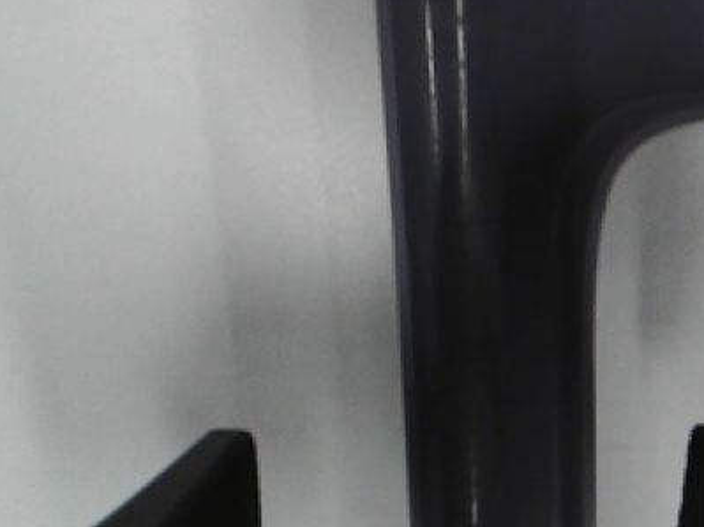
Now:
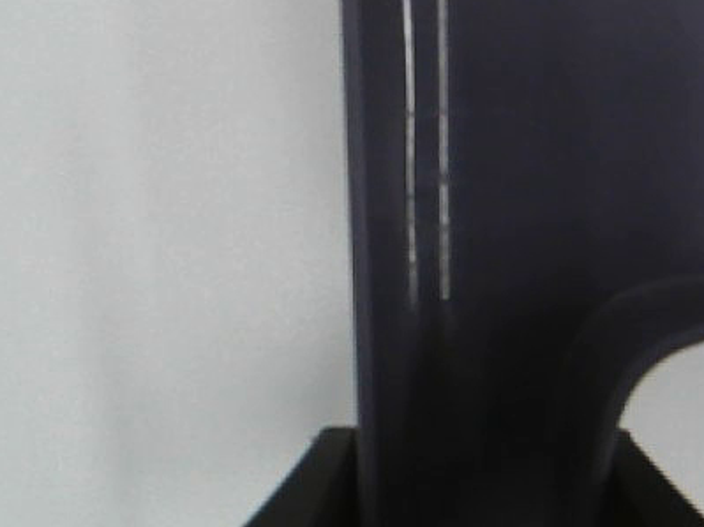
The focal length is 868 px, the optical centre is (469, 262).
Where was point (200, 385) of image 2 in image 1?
[183, 184]
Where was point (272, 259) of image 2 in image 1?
[268, 18]
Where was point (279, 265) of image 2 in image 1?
[278, 25]
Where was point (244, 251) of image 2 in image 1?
[231, 6]
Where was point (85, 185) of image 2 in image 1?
out of view
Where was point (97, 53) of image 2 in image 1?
out of view
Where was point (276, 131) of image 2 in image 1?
out of view
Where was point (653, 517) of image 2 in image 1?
on the gripper
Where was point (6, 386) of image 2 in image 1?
out of view
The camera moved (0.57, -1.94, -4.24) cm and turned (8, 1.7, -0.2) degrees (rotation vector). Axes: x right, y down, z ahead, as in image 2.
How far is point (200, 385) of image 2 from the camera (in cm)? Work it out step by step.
Same point in image 1: (183, 184)
Lens distortion: small
With the camera's turn undone = (183, 184) rotated by (-8, -1.7, 0.2) degrees = (155, 304)
Disparity in y = 304 - 385 = -81 px
Pixels from centre = 304 - 262 = 42 px
Depth = (focal length × move down - pixels from centre × move ahead) / disparity = (868 × (-1.94) - 42 × (-4.24)) / (-81) = (-1683.92 - (-178.08)) / (-81) = -1505.84 / (-81) = 18.6 cm
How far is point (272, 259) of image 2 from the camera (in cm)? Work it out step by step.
Same point in image 1: (268, 18)
Lens distortion: small
With the camera's turn undone = (268, 18) rotated by (-8, -1.7, 0.2) degrees = (247, 143)
Disparity in y = 143 - 259 = -116 px
Pixels from centre = 143 - 262 = -119 px
Depth = (focal length × move down - pixels from centre × move ahead) / disparity = (868 × (-1.94) - (-119) × (-4.24)) / (-116) = (-1683.92 - 504.56) / (-116) = -2188.48 / (-116) = 18.9 cm
